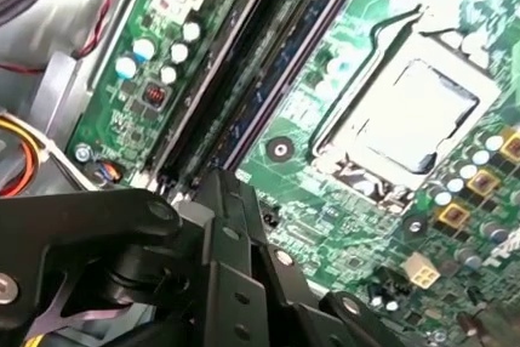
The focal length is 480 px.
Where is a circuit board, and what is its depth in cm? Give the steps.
Location: (160, 52)
Endpoints: (122, 30), (203, 68)
Size in the image = sqrt((203 - 122)^2 + (68 - 30)^2) = 89 px
Physical size ≈ 3.5 cm
Distance from the camera = focal length * physical size / size in the image = 480 * 3.5 / 89 = 18.9 cm
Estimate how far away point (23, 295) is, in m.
0.075
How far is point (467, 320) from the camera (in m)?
0.243
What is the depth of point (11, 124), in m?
0.183
